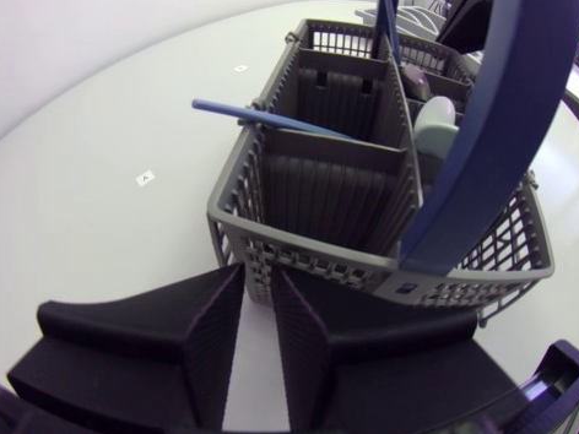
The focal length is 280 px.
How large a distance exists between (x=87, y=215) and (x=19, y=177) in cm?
19.1

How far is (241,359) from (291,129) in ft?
0.492

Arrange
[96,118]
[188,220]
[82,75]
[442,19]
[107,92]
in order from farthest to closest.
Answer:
[442,19]
[82,75]
[107,92]
[96,118]
[188,220]

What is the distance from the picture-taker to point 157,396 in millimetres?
34

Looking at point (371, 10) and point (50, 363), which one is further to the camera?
point (371, 10)

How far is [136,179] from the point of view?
250mm

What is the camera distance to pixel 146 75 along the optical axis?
1.226ft

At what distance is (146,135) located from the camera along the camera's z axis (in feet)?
0.941

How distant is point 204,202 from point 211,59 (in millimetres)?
299

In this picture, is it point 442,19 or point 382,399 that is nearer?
point 382,399

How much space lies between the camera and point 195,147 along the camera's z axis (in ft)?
0.901

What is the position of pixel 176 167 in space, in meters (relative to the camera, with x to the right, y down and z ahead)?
(-0.113, -0.049, 0.259)

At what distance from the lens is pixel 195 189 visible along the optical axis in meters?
0.245

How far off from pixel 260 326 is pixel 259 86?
298mm

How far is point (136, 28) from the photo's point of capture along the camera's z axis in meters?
0.414

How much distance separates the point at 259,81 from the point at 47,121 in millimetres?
373

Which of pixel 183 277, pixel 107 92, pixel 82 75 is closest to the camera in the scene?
pixel 183 277

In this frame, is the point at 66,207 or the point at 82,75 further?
the point at 82,75

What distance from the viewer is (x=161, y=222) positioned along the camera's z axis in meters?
0.224

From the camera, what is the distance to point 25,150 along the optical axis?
28.2 cm

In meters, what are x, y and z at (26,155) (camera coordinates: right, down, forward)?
(-0.401, -0.088, 0.275)

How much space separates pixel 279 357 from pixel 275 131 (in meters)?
0.143

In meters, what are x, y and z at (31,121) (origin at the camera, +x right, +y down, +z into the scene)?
(-0.473, -0.169, 0.324)
